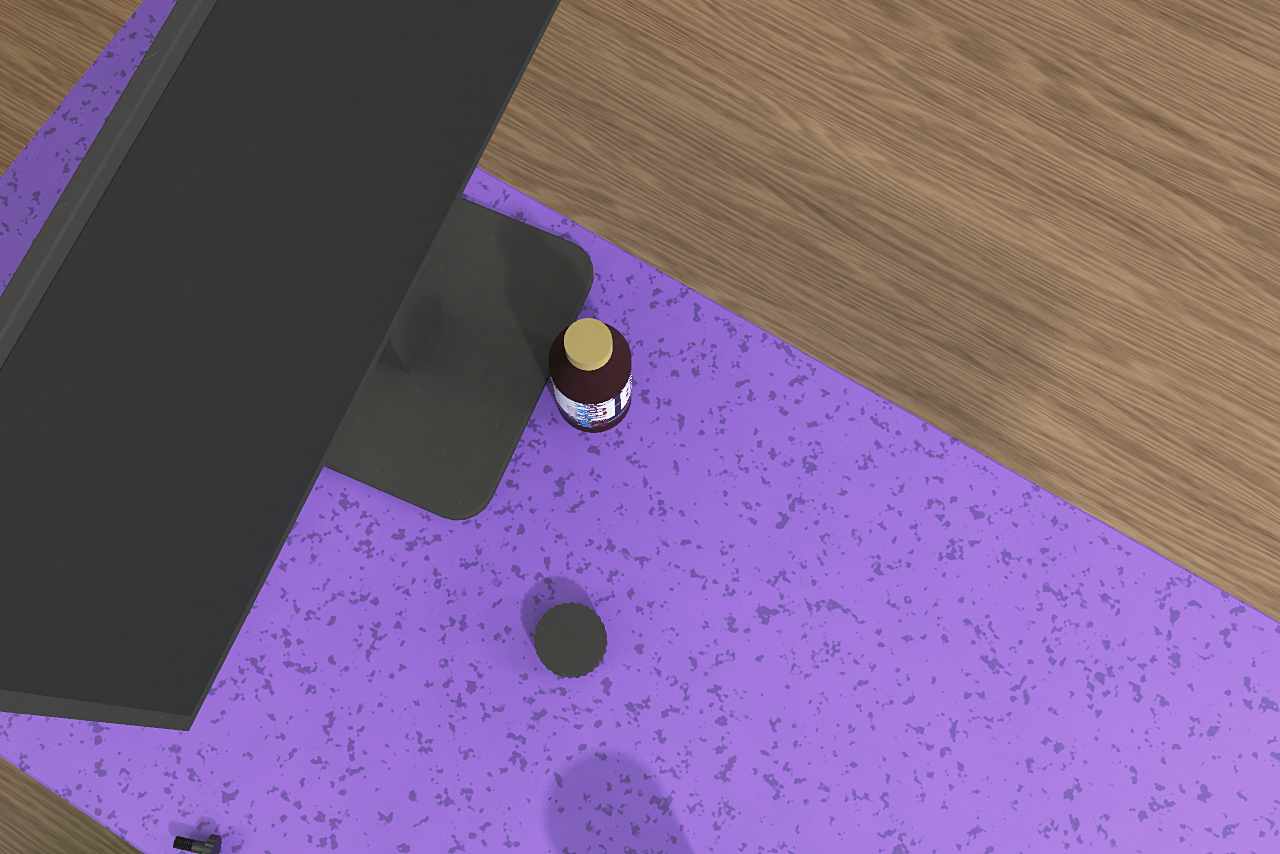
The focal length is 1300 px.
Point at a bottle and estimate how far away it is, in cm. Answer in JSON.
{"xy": [591, 375], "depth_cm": 81.6}
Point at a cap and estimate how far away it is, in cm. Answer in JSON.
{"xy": [570, 640], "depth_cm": 85.1}
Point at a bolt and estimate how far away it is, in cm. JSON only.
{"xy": [199, 845], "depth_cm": 82.6}
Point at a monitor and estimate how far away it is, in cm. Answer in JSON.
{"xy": [259, 330], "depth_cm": 61.5}
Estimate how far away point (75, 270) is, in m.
0.45
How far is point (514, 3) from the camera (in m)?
0.78
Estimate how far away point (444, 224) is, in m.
0.82
